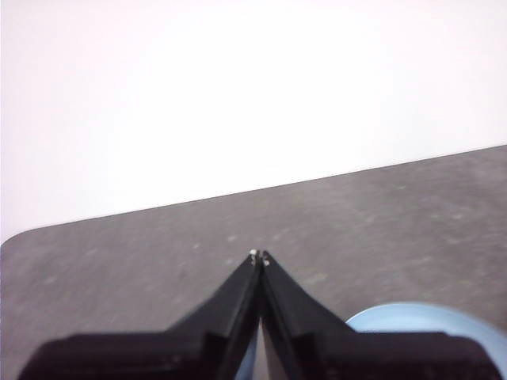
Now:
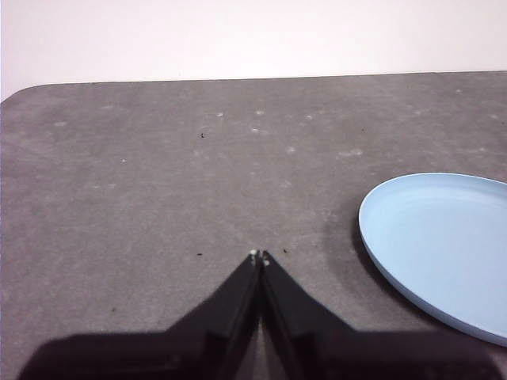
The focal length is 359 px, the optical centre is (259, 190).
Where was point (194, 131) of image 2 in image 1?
[174, 271]
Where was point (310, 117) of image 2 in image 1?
[276, 238]
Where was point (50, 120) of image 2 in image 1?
[38, 277]
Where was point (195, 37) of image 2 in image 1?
[166, 170]
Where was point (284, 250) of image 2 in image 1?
out of view
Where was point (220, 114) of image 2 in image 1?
[195, 246]
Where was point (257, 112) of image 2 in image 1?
[229, 239]
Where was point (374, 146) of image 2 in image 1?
[334, 268]
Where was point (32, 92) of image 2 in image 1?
[17, 241]
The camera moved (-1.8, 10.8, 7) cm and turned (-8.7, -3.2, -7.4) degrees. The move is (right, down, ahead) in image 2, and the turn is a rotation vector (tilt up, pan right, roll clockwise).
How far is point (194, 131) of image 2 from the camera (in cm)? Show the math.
In image 1: (174, 271)
Lens distortion: small
Without the rotation = (174, 271) rotated by (8.7, 3.2, 7.4) degrees = (190, 205)
Parallax in y = 205 - 131 = 74 px
Pixels from centre = 205 - 190 = 15 px
Depth = (focal length * move down - pixels from centre * move ahead) / parallax = (359 * 10.8 - 15 * 7) / 74 = (3877.2 - 105) / 74 = 3772.2 / 74 = 51.0 cm
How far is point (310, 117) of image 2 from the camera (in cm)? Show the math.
In image 1: (276, 238)
Lens distortion: small
Without the rotation = (276, 238) rotated by (8.7, 3.2, 7.4) degrees = (293, 186)
Parallax in y = 186 - 117 = 69 px
Pixels from centre = 186 - 190 = -4 px
Depth = (focal length * move down - pixels from centre * move ahead) / parallax = (359 * 10.8 - (-4) * 7) / 69 = (3877.2 - (-28)) / 69 = 3905.2 / 69 = 56.6 cm
